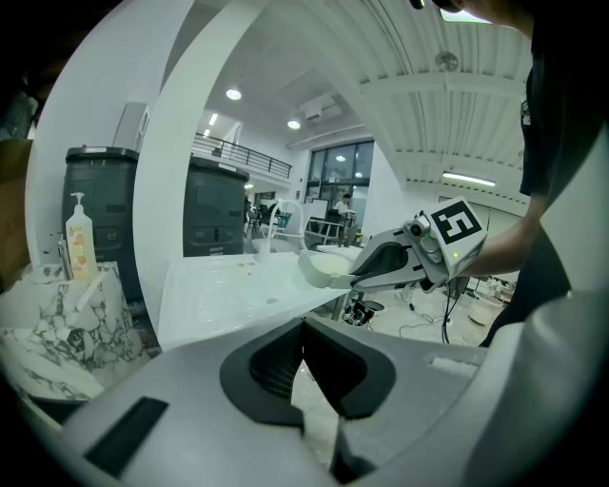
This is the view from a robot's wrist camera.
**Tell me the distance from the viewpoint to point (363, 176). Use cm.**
512.5 centimetres.

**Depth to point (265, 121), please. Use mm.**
4837 millimetres.

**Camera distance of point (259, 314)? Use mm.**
340 millimetres.

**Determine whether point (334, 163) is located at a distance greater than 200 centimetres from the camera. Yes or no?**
Yes.

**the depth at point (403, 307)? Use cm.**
194.4 centimetres.

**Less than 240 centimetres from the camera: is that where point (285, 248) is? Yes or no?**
Yes.

